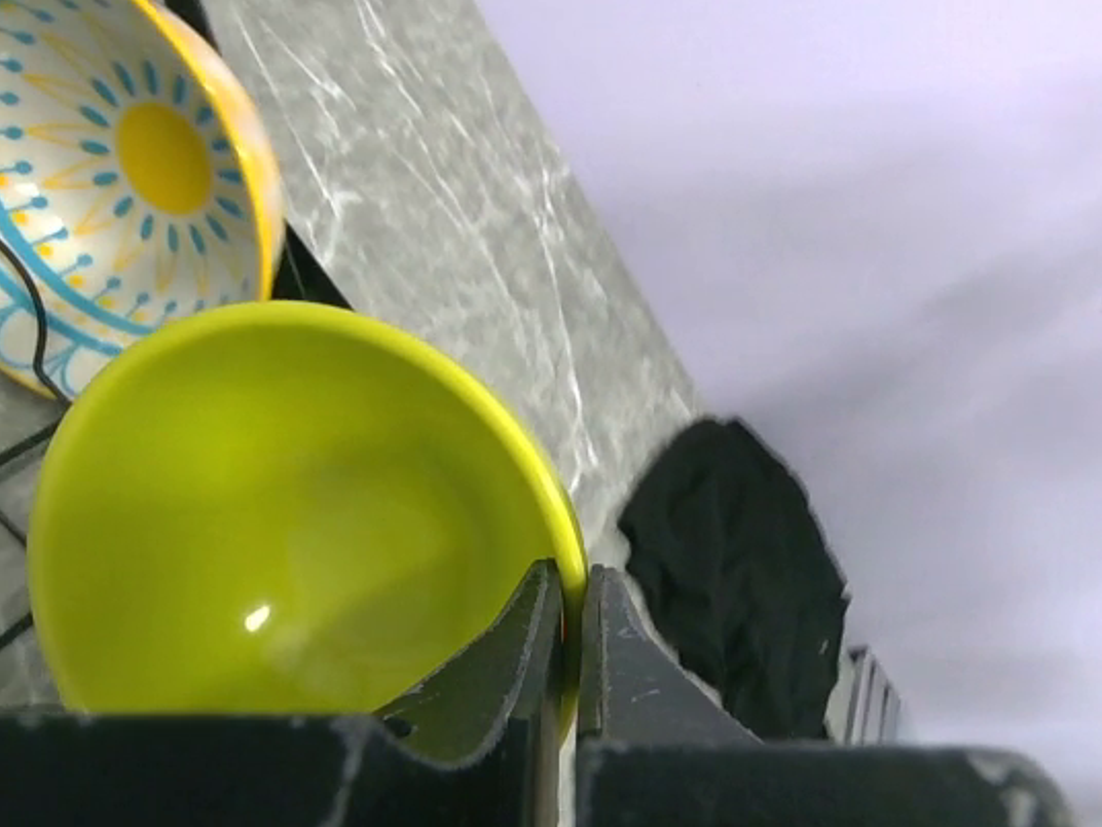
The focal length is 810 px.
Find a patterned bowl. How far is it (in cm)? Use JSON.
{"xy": [116, 153], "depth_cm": 23.6}
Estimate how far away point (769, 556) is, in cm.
58.7
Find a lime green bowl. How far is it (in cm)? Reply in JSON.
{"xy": [290, 507], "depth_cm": 17.3}
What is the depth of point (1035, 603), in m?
0.671
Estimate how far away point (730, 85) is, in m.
0.560
